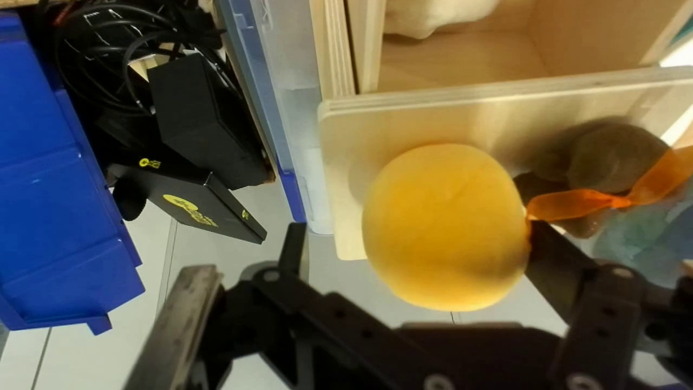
[request] distance camera the orange ribbon
Report lengths in centimeters.
[reply] It's roughly 15.5 centimetres from the lens.
[request] Give the depth of the yellow plushie relative to the camera. Report lengths in centimeters.
[reply] Close to 14.4 centimetres.
[request] Width across the yellow plushie, please. Report lengths in centimeters.
[reply] 6.2 centimetres wide.
